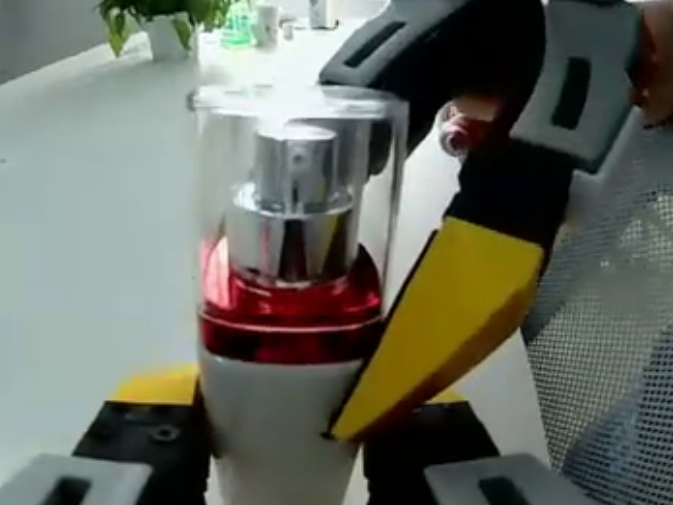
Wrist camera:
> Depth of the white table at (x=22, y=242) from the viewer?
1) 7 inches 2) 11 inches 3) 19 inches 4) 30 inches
2
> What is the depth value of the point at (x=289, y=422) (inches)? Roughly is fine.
3 inches.
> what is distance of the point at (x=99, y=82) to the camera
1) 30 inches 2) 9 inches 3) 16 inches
1
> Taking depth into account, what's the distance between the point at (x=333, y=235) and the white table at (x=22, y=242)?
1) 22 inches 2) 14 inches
2
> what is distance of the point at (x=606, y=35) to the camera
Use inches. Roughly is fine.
3 inches.
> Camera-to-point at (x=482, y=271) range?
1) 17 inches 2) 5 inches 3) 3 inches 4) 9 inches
3
